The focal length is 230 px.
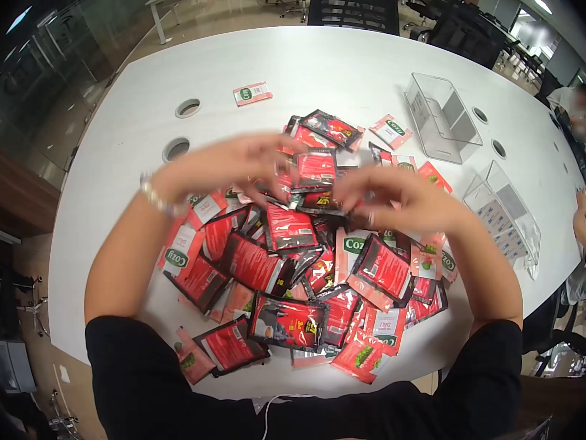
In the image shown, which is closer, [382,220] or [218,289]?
[382,220]

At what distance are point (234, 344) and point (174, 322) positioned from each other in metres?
0.10

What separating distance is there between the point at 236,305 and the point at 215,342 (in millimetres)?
65

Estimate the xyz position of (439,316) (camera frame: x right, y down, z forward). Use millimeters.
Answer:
(231, 151, 274)

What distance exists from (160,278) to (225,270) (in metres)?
0.11

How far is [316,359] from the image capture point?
26.1 centimetres

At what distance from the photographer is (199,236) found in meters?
0.31

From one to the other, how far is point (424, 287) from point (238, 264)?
26.8 cm

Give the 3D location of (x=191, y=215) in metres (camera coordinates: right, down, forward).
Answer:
(-0.158, -0.008, 0.325)

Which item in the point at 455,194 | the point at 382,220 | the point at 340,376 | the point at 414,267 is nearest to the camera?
the point at 382,220

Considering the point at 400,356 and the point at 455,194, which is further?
the point at 455,194

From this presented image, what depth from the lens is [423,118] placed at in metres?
0.36

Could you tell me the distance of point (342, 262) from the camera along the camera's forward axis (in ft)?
0.91

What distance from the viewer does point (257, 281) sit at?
278 millimetres

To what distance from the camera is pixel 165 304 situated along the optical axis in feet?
0.92

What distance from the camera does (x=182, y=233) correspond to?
0.32 m

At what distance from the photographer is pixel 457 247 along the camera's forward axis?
0.682 feet

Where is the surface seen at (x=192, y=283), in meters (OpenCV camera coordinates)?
(-0.142, 0.089, 0.287)

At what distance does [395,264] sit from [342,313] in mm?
98

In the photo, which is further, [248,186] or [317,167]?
[317,167]

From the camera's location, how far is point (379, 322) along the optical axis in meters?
0.27

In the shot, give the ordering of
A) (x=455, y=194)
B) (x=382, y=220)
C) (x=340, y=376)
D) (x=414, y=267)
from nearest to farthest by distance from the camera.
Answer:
(x=382, y=220) < (x=340, y=376) < (x=414, y=267) < (x=455, y=194)

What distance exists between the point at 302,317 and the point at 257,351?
0.08 m
